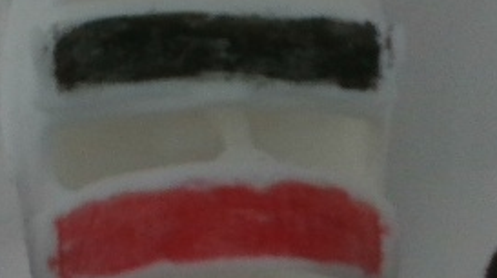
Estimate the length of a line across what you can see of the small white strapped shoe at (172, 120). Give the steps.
Actual span ≈ 6.6 cm
Edges: (0, 120), (388, 120)
Span in pixels = 388 − 0 = 388 px
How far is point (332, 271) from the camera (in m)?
0.10
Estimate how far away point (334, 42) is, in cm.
10.6
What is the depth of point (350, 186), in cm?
13.7
